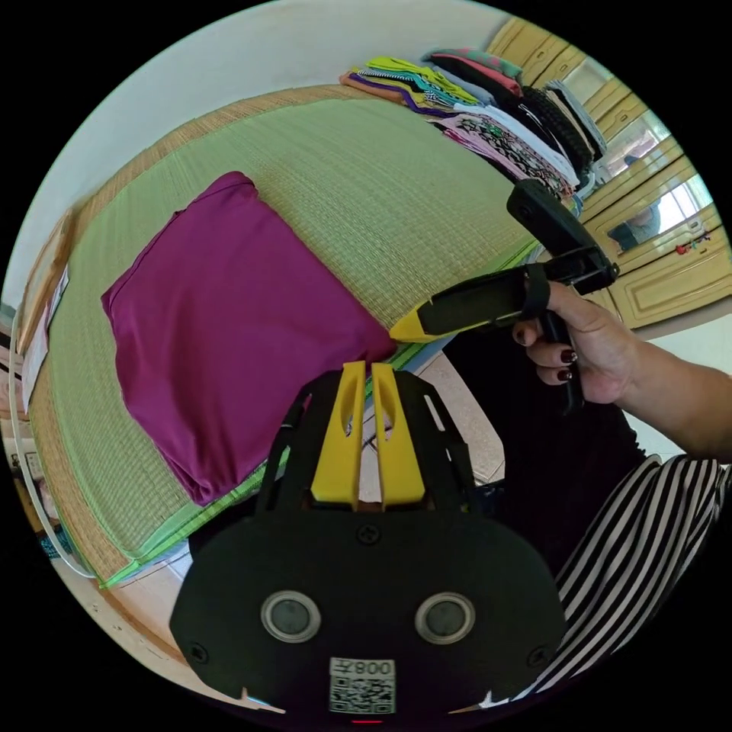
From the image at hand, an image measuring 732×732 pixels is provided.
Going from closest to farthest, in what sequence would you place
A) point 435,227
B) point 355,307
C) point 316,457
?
point 316,457 < point 355,307 < point 435,227

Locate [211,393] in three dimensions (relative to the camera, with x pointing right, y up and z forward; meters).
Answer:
(-0.174, -0.021, 0.196)

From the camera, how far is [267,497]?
2.37 inches

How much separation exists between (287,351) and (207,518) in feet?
0.78

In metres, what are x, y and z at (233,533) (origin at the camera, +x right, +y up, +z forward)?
(-0.039, -0.046, 0.043)

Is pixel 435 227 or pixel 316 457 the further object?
pixel 435 227

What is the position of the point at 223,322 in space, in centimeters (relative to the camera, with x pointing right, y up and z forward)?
(-17.1, 6.0, 21.1)

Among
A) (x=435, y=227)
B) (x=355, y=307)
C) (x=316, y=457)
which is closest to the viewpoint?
(x=316, y=457)

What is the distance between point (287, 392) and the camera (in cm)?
21.5

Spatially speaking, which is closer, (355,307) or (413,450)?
(413,450)

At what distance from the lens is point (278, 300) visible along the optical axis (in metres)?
0.23

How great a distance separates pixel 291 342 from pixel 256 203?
0.24 meters

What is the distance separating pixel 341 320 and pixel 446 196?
1.237 feet

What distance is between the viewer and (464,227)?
1.078 ft

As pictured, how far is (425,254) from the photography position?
0.30 m

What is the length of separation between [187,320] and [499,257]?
0.52m

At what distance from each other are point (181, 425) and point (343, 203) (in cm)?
39.1

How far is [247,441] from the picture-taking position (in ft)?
0.64

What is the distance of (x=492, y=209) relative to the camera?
36.7cm

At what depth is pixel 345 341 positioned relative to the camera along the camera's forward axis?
23.5 cm

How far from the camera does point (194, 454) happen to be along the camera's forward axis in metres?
0.17

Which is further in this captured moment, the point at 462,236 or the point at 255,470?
the point at 462,236

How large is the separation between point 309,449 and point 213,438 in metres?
0.19
